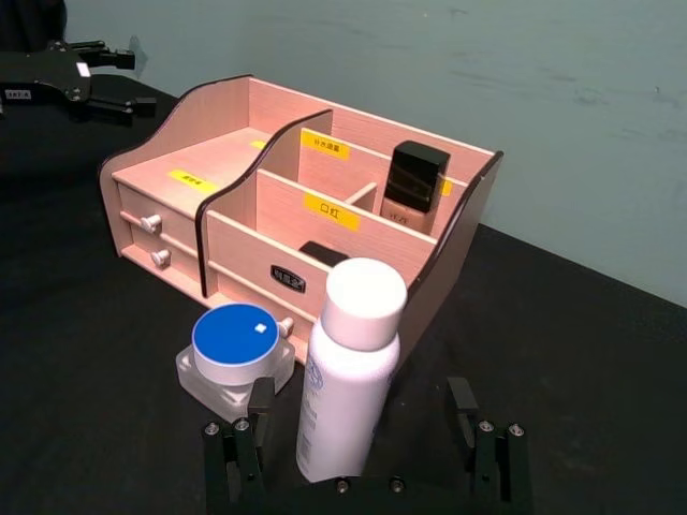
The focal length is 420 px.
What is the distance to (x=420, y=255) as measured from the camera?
0.972 ft

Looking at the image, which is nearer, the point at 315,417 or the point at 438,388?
the point at 315,417

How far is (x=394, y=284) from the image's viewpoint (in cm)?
17.9

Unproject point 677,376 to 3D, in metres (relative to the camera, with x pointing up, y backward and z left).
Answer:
(-0.101, -0.356, -0.287)

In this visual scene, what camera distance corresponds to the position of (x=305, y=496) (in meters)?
0.10

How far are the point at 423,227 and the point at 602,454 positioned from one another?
20.1 centimetres

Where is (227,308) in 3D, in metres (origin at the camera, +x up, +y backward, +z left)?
(-0.034, -0.284, 0.076)

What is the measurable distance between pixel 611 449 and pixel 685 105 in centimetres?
31.4

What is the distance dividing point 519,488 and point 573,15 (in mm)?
445

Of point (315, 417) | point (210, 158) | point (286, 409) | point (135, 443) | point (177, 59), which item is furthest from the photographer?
point (177, 59)

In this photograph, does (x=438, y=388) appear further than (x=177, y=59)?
No

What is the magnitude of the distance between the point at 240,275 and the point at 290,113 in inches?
7.89

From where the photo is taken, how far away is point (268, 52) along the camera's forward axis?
2.046ft

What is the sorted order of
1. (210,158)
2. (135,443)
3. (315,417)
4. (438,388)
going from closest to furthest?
(315,417) < (135,443) < (438,388) < (210,158)

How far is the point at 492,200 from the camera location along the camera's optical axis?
0.53 meters

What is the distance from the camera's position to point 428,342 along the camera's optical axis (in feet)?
1.17

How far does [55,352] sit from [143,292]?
79 mm

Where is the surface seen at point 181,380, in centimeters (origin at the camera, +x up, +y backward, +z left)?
(-8.1, -27.8, 10.5)

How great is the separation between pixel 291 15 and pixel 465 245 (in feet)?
1.38

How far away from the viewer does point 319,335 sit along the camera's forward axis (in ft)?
0.61

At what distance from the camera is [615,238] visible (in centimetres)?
46.3

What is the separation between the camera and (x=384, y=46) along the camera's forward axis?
0.52 meters
